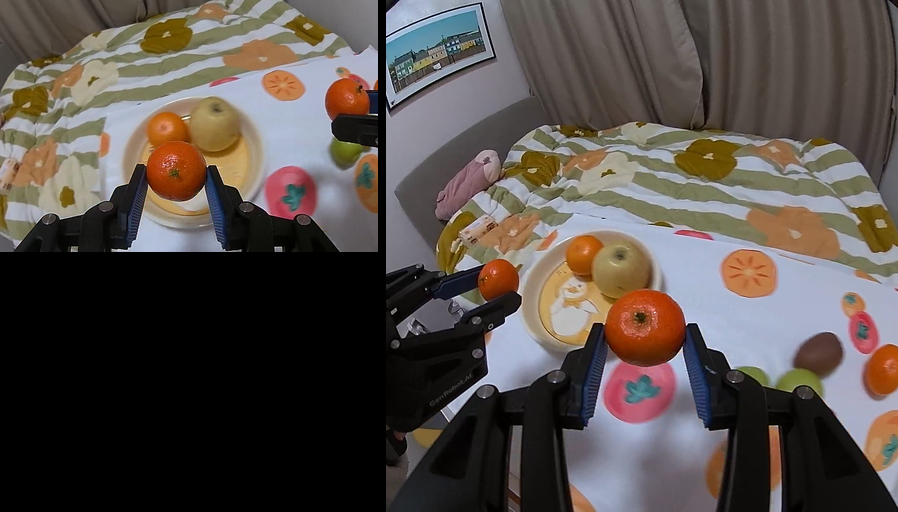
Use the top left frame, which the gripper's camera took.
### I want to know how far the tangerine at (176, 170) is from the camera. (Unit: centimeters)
Depth: 10.4 cm.

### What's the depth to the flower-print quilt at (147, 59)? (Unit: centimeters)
It's roughly 81.8 cm from the lens.

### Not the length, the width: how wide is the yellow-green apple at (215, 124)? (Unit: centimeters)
6.8 cm or so.

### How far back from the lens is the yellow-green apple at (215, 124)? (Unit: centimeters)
23.5 cm.

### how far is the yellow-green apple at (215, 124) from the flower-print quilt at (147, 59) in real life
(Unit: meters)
About 0.667 m apart.

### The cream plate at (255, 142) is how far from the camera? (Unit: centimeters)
About 24.6 cm from the camera.

